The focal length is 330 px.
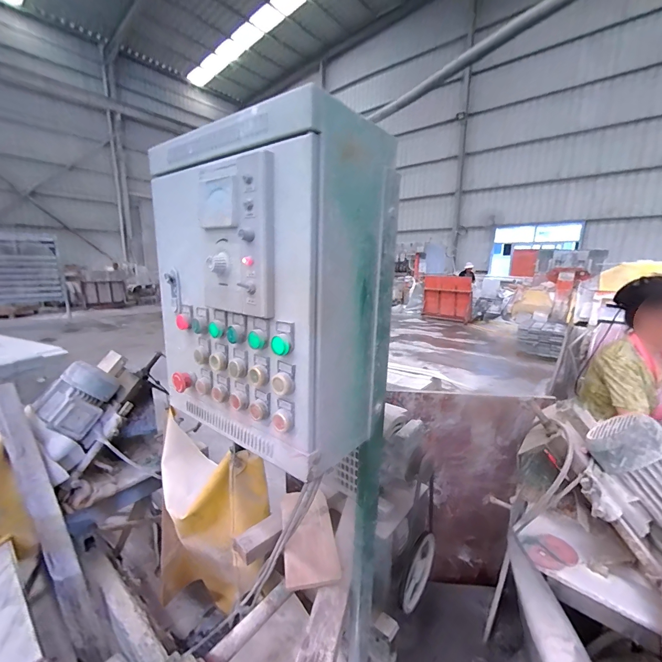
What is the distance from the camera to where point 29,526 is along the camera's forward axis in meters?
0.86

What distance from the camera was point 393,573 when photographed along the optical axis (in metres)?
0.91

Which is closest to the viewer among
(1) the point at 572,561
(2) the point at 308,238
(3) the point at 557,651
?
(2) the point at 308,238

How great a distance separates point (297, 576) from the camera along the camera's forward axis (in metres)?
0.73

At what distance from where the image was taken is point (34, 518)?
868 millimetres

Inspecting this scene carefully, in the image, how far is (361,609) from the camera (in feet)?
2.15

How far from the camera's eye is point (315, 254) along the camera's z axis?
40.1 centimetres

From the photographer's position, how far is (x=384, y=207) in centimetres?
49.8

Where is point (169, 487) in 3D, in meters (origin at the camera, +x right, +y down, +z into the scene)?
(-0.510, 0.493, 1.028)

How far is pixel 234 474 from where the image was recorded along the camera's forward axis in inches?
32.92

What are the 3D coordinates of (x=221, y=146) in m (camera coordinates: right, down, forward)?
(-0.157, -0.263, 0.465)

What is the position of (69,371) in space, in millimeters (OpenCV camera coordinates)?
(-784, 122, 975)

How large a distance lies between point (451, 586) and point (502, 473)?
584mm

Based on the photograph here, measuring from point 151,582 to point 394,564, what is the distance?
46.85 inches

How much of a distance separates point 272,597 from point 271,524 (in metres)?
0.16

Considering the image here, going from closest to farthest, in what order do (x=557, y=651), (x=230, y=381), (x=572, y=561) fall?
(x=230, y=381), (x=557, y=651), (x=572, y=561)

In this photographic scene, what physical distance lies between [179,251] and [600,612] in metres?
1.32

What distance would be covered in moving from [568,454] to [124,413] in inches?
49.90

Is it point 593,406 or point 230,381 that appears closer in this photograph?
point 230,381

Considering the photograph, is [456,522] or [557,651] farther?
[456,522]

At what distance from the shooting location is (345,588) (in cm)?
71.3

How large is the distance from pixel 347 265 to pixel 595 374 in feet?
4.55

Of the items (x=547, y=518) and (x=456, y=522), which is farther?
(x=456, y=522)
